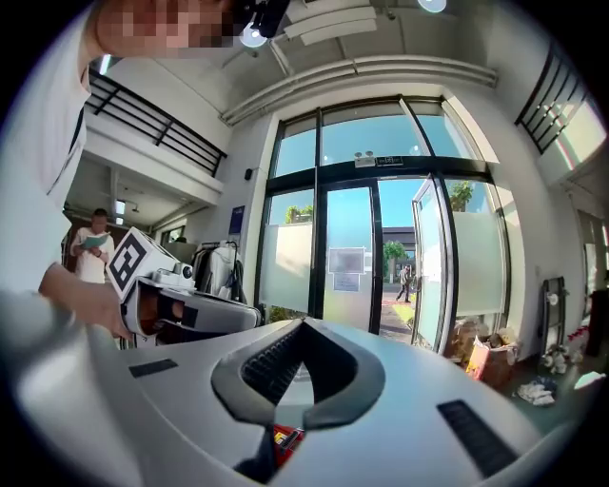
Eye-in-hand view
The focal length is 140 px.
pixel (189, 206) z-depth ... 2.8 metres
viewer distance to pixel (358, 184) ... 1.6 metres
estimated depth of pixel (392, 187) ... 1.7 metres
